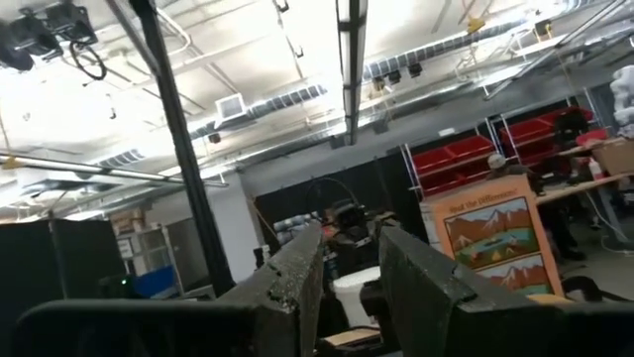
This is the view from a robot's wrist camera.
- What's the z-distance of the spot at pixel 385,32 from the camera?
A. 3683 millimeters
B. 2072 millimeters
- A. 3683 millimeters
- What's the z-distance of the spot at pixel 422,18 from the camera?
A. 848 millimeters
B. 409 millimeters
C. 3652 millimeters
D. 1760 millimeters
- C. 3652 millimeters
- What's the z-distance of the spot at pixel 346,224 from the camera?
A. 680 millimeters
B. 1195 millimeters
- A. 680 millimeters
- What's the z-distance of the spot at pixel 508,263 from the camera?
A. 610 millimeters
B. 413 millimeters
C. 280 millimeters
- A. 610 millimeters
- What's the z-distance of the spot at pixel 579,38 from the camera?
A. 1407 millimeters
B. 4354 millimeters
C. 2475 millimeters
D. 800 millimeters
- B. 4354 millimeters
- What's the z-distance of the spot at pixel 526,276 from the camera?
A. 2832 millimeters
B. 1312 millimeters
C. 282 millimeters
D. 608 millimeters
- D. 608 millimeters
